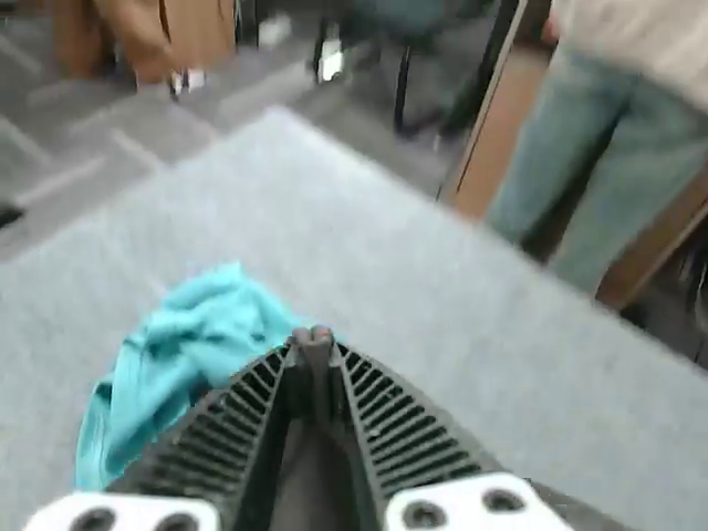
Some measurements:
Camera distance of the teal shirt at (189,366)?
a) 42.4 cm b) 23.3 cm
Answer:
a) 42.4 cm
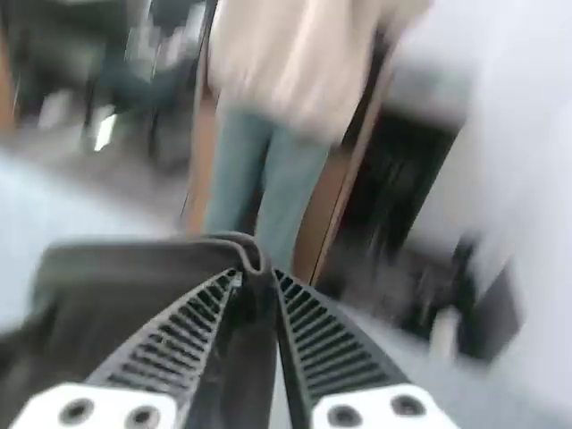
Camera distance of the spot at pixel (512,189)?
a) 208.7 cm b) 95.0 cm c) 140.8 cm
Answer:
c) 140.8 cm
